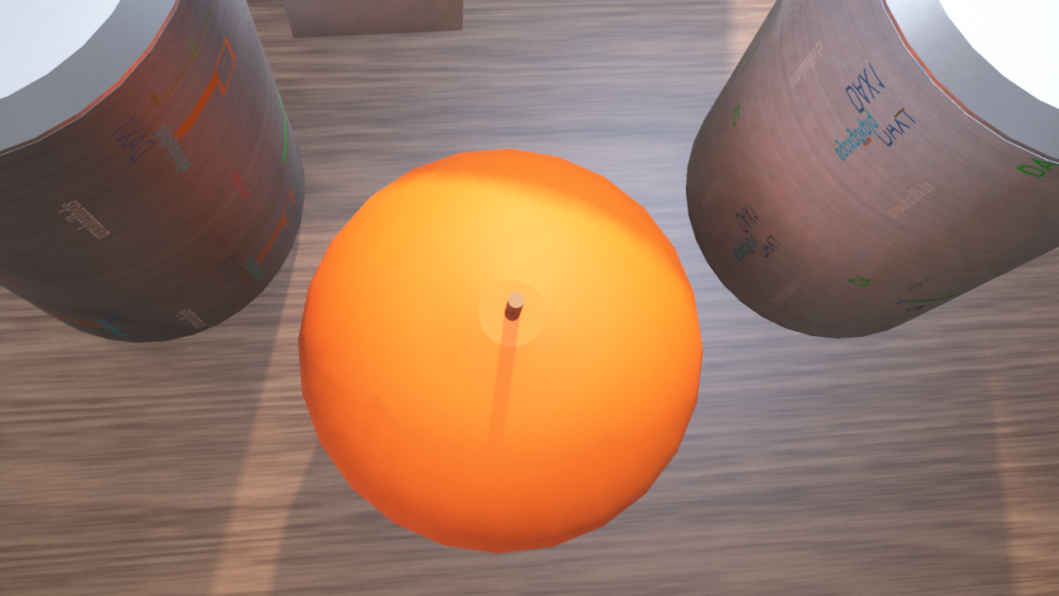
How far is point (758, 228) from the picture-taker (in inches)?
8.69

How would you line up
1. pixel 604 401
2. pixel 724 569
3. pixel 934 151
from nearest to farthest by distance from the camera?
1. pixel 934 151
2. pixel 604 401
3. pixel 724 569

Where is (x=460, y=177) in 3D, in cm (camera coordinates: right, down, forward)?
(-1.2, -2.1, 19.9)

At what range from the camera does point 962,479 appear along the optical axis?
0.255 meters

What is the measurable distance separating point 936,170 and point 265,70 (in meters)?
0.111

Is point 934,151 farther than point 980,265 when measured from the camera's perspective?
No

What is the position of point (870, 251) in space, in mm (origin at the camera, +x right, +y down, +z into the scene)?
(57, -8, 195)

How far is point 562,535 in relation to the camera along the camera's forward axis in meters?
0.202

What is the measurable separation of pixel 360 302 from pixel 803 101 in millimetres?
78

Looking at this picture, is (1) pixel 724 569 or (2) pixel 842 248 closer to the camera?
(2) pixel 842 248

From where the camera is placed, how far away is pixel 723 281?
0.254 meters

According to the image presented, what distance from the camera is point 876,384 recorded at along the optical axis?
258mm

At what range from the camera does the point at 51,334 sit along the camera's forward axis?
0.247 meters

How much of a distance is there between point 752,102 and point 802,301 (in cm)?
4.9

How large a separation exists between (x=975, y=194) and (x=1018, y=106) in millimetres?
21

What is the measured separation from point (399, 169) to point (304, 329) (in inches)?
2.62

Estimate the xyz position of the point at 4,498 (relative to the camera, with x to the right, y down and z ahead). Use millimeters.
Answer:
(-108, 41, 239)

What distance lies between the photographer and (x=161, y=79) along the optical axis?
14.7 centimetres

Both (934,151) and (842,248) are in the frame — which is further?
(842,248)

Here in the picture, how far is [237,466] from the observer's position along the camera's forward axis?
0.801ft

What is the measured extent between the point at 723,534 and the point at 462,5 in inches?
5.06

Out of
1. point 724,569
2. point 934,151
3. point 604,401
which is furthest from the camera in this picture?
point 724,569

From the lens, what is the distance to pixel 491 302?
0.607 ft
